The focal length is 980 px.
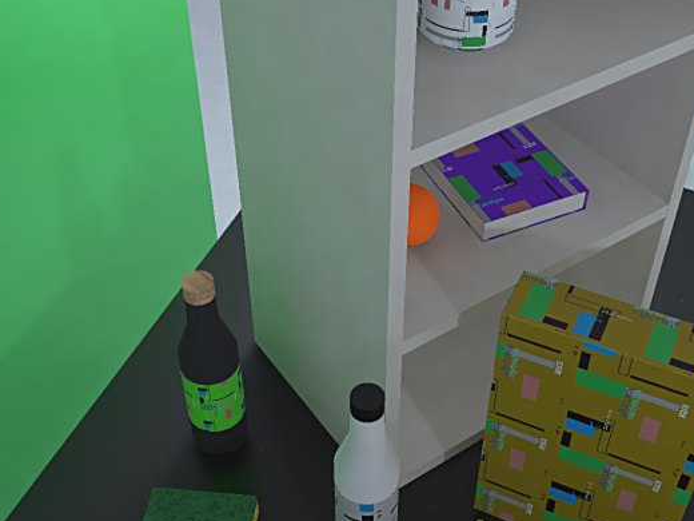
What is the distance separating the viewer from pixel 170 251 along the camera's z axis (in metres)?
1.720

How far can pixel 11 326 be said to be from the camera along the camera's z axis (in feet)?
4.402

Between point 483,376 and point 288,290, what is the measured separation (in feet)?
0.855

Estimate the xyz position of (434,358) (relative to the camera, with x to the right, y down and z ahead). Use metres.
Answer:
(0.102, 0.115, 1.146)

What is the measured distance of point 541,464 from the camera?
922 mm

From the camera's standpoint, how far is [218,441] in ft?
3.471

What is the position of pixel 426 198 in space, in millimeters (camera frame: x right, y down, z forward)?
(76, -60, 942)

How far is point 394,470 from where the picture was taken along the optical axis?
883 mm

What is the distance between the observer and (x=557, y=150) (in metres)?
1.087

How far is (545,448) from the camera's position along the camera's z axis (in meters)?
0.905

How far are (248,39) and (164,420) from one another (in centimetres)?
45.9

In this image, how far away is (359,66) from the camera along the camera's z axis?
714mm

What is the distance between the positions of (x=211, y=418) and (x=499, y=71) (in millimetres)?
472

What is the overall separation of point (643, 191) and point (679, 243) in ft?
1.037

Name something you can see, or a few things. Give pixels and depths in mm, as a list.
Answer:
- book [506,183]: 1002 mm
- box [599,420]: 847 mm

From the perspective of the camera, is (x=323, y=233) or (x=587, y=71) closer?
(x=587, y=71)
